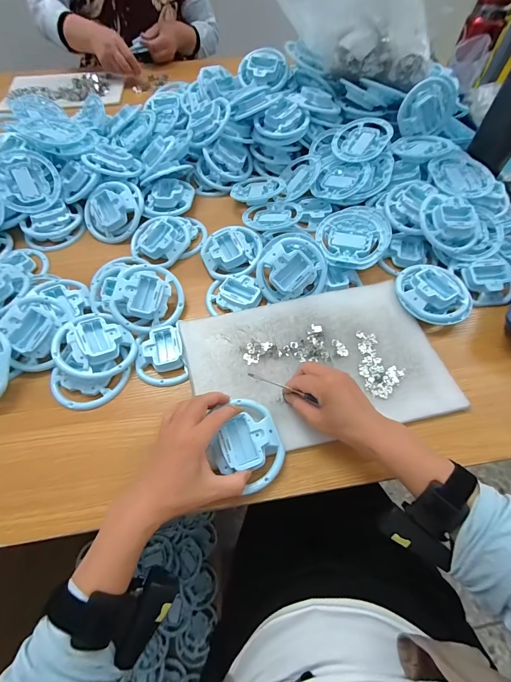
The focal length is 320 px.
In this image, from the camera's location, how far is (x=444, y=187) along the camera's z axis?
20.17 inches

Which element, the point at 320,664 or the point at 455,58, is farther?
the point at 455,58

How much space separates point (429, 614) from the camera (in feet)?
1.195

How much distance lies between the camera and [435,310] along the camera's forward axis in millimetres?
472

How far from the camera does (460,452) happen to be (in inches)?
15.22

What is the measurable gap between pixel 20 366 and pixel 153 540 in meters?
0.718

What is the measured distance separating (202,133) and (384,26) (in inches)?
14.40

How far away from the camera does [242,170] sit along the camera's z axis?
627mm

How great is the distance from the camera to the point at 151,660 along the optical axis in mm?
776

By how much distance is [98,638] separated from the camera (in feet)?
0.810

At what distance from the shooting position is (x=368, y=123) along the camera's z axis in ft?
1.953

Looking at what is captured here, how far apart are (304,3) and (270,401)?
71.2cm

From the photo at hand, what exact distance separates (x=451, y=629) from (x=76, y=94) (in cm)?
125.1

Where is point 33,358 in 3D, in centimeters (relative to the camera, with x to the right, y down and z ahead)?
(-29.7, 2.3, 42.3)

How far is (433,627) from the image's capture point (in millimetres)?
353

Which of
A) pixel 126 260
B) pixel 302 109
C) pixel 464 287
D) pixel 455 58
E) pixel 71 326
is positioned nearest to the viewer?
pixel 71 326

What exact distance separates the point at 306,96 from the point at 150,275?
1.484 ft

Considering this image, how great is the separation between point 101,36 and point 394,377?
105.0cm

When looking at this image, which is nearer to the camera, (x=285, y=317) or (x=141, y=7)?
(x=285, y=317)

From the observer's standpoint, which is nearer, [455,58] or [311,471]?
[311,471]

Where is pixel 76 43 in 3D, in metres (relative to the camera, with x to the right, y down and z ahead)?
(-0.480, -0.797, 0.849)

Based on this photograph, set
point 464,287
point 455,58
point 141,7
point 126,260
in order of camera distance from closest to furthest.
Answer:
point 464,287
point 126,260
point 455,58
point 141,7

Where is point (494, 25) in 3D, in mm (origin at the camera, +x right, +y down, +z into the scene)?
(519, -685, 688)
